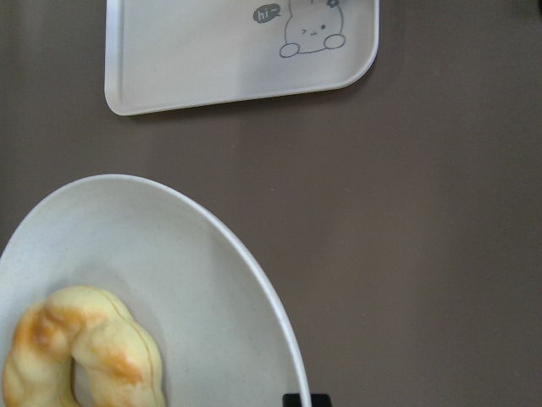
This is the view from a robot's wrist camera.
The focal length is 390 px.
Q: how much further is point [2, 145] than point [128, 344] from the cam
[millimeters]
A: 403 millimetres
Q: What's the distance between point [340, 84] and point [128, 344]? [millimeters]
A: 236 millimetres
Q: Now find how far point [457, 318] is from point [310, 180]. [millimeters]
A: 150 millimetres
